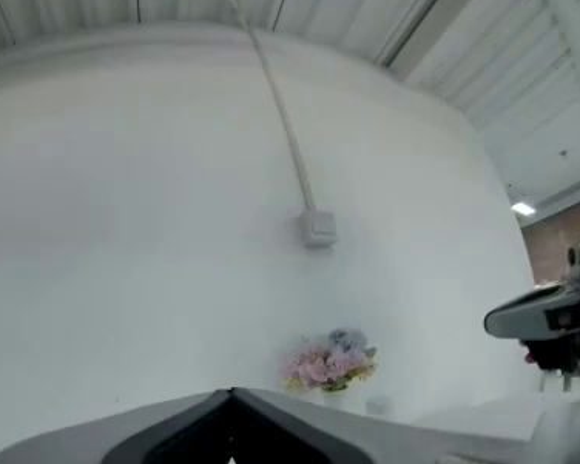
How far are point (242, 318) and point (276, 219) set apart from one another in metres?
0.28

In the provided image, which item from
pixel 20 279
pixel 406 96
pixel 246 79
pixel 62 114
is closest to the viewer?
pixel 20 279

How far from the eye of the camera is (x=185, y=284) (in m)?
0.47

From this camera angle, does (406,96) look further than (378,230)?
Yes

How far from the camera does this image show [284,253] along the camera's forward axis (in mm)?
599

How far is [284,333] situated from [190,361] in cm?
22.5

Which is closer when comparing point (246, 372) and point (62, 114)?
point (246, 372)

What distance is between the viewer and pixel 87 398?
282mm

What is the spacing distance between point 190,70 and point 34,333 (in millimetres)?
1013

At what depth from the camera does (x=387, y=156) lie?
3.193 ft

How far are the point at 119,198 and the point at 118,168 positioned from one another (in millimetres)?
99

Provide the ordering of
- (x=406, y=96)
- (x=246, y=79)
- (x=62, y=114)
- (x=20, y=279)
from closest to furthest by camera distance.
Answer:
1. (x=20, y=279)
2. (x=62, y=114)
3. (x=246, y=79)
4. (x=406, y=96)

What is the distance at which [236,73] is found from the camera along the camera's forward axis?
2.838ft

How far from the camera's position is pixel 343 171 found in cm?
81.6

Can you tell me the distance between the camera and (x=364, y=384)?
53.7cm

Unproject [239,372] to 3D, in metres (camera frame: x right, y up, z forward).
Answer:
(-0.099, -0.303, 0.435)

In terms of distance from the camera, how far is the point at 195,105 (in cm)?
71.1

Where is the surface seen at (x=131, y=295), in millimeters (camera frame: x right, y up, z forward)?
(-339, -130, 414)

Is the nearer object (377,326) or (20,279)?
(20,279)

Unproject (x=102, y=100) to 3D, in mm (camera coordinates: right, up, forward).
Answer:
(-595, 482, 598)

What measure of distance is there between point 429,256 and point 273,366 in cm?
69.1

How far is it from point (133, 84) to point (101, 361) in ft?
2.97

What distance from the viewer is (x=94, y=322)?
35.7cm
